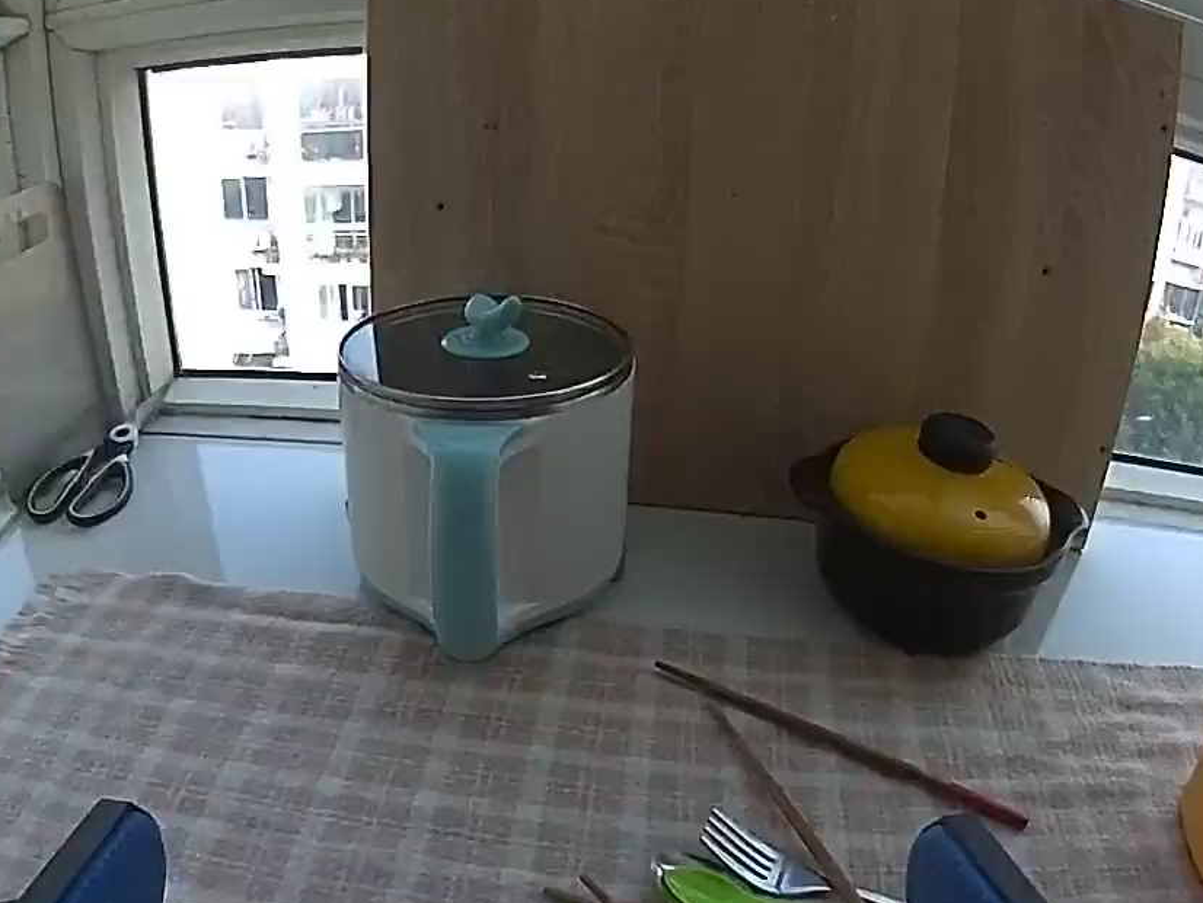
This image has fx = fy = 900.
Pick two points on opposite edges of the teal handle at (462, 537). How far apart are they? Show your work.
True size ~ 12.3 cm
Opposite edges: (458, 658), (467, 423)
Size in pixels = sqrt((467 - 458)**2 + (658 - 423)**2) = 235 px
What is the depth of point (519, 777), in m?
0.437
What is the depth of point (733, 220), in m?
0.542
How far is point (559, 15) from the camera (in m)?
0.491
